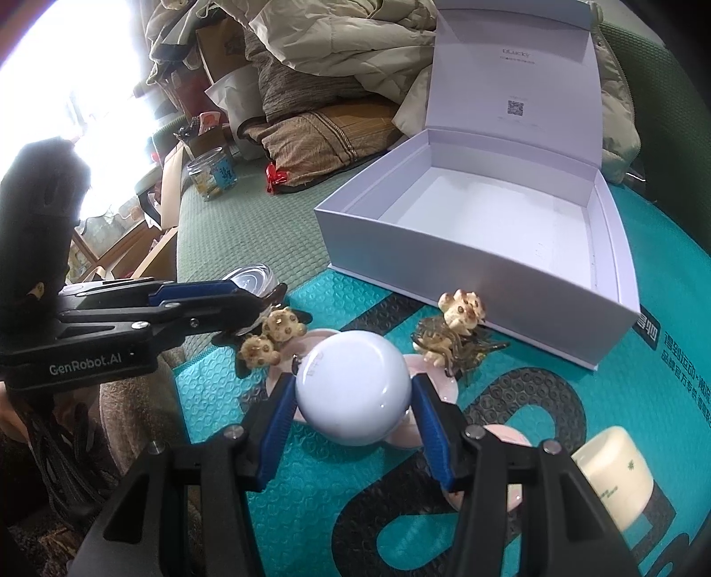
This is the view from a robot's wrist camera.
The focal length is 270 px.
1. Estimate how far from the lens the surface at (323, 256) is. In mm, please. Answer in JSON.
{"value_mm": 250}
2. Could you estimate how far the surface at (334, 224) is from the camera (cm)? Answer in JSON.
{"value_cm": 18.4}
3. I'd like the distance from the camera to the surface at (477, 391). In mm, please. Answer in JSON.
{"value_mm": 144}
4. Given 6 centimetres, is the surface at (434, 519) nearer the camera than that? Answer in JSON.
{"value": false}
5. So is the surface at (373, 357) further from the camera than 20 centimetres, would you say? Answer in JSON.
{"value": false}
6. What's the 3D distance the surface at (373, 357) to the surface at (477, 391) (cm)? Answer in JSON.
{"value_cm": 8.0}
